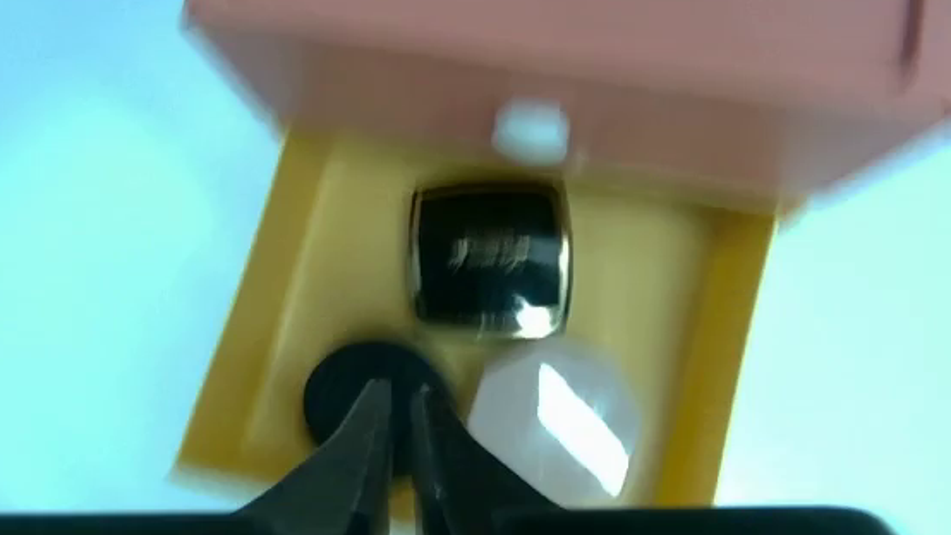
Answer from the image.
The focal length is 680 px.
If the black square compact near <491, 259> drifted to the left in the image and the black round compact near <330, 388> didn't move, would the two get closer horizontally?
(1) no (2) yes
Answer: (2) yes
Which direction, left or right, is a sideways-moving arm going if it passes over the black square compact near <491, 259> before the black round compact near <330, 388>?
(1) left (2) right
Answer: (1) left
